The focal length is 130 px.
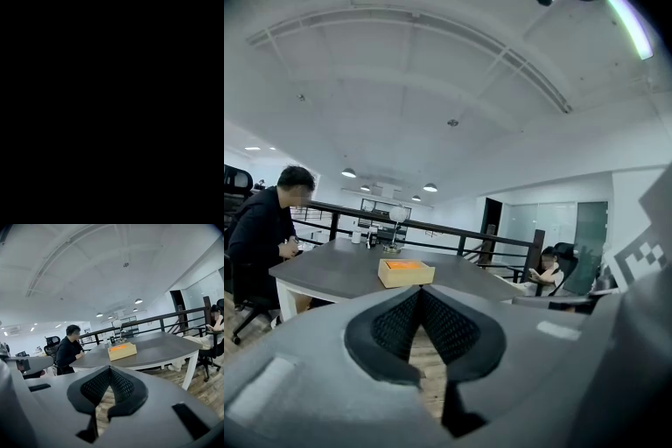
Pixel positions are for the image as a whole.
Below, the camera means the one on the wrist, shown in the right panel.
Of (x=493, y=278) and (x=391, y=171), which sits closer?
(x=493, y=278)

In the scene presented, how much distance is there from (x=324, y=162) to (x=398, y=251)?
5.593m

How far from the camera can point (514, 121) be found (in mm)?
2473

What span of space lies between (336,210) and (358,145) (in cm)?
386.7

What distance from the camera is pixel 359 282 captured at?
1.345ft

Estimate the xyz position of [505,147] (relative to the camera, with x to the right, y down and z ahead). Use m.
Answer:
(1.520, -1.920, 3.056)

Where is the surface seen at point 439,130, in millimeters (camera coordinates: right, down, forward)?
(-136, -2478, 3048)

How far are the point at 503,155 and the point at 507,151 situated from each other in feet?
0.508

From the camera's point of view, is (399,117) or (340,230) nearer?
(340,230)

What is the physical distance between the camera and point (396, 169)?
4768mm

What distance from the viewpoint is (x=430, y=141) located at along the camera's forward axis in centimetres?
345.9

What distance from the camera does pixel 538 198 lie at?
13.135 feet

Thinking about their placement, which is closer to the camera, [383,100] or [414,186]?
[383,100]

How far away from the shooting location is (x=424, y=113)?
2.516 meters

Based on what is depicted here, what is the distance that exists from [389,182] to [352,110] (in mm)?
3702

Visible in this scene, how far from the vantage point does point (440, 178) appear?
528.9 cm

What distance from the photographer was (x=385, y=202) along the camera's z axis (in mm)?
6361
